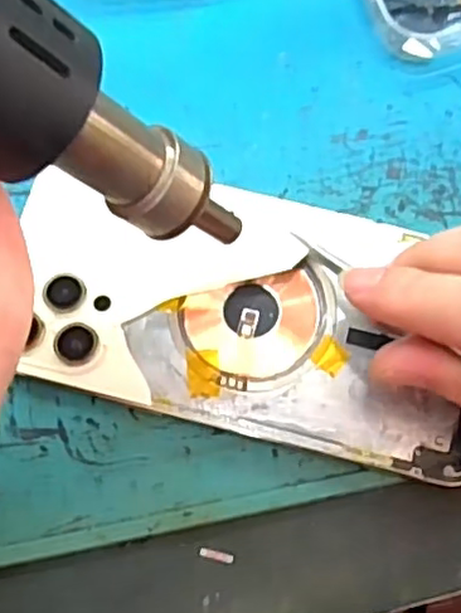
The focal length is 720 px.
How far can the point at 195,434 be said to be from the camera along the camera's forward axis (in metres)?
0.23

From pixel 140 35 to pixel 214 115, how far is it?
0.131ft

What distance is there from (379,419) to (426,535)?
0.129 feet

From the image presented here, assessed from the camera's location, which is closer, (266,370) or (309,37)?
(266,370)

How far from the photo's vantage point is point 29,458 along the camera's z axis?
0.23 metres

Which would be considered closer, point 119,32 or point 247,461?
point 247,461

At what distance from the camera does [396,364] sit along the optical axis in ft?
0.64

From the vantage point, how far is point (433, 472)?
20.9cm

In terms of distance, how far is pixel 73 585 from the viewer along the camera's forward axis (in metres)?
0.21

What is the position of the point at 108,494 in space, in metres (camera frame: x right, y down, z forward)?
(-0.037, 0.059, 0.221)

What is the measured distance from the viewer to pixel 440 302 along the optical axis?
0.589 feet

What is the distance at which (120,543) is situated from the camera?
8.46 inches

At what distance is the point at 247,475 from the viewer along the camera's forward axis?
0.722ft

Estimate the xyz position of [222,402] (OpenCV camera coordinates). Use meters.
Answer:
(-0.002, 0.030, 0.220)

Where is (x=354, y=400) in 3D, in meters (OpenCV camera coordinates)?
(0.039, 0.030, 0.218)

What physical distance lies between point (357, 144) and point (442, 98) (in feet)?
0.12

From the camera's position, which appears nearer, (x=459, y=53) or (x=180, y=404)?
(x=180, y=404)

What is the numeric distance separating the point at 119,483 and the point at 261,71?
0.15m

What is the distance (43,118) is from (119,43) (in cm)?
12.5

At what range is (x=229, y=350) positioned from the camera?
0.23 meters

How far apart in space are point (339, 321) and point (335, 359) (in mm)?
12
